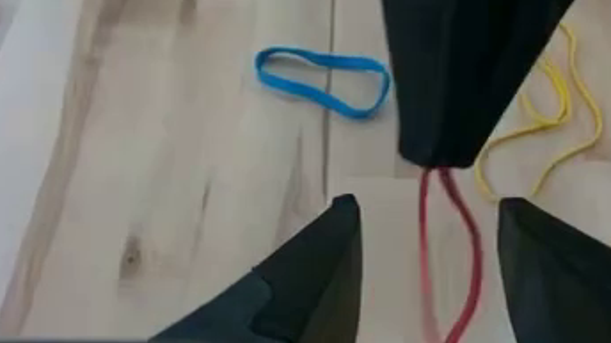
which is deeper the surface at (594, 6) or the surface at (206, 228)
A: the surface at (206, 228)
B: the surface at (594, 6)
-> B: the surface at (594, 6)
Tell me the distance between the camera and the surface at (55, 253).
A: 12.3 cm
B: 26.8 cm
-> B: 26.8 cm
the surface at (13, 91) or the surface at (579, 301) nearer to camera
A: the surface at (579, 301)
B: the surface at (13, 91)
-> A: the surface at (579, 301)
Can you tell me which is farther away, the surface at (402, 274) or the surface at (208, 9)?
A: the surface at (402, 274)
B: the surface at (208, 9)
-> B: the surface at (208, 9)
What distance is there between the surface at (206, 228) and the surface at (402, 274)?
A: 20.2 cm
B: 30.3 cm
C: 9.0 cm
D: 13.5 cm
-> C: 9.0 cm
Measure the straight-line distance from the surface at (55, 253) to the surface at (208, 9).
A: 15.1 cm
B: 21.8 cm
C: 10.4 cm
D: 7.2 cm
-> A: 15.1 cm
